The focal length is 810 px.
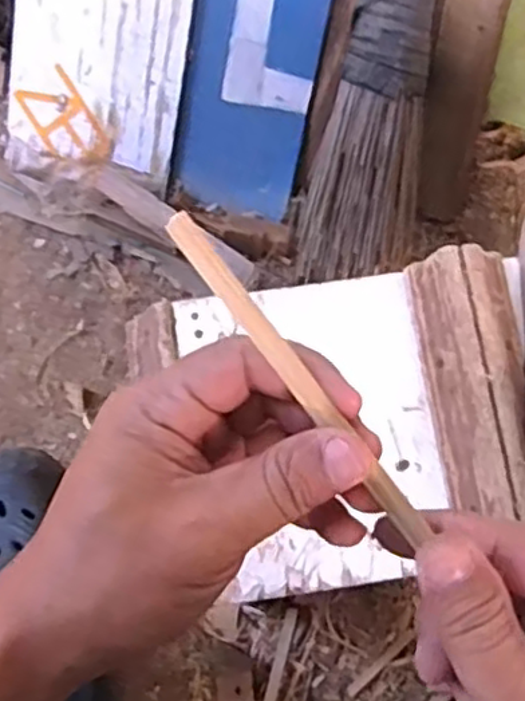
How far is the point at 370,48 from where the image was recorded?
66.0 cm

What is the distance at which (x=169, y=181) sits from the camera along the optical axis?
0.83m

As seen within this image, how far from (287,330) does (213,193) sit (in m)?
0.38

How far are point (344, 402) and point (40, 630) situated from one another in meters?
0.11

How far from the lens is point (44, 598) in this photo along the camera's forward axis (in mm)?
250

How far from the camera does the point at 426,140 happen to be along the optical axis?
75.4 centimetres

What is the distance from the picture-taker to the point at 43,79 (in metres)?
0.83

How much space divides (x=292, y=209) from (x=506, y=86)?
0.765 ft

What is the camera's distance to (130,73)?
2.639 feet

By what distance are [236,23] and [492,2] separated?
232 mm

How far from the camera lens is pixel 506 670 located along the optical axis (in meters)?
0.23

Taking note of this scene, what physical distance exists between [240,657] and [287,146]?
0.47 m

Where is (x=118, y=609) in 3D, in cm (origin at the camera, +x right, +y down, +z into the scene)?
(-4.2, 7.7, 24.5)

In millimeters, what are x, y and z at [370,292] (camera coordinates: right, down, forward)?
(66, -34, 485)

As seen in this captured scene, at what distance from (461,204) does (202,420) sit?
1.984 feet

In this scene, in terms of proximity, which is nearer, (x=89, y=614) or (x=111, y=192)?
(x=89, y=614)

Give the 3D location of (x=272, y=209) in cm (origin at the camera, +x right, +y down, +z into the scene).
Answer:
(1.2, -13.9, 81.7)

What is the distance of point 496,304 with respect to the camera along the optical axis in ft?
1.52

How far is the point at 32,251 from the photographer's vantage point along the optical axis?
0.84 meters
